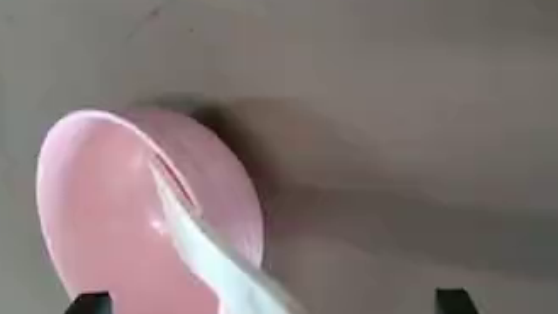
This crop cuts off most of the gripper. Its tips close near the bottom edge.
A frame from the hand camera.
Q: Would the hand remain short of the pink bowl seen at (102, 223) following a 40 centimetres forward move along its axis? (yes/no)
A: no
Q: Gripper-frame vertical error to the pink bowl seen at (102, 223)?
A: down 4.0 centimetres
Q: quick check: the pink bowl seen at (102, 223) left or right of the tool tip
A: left
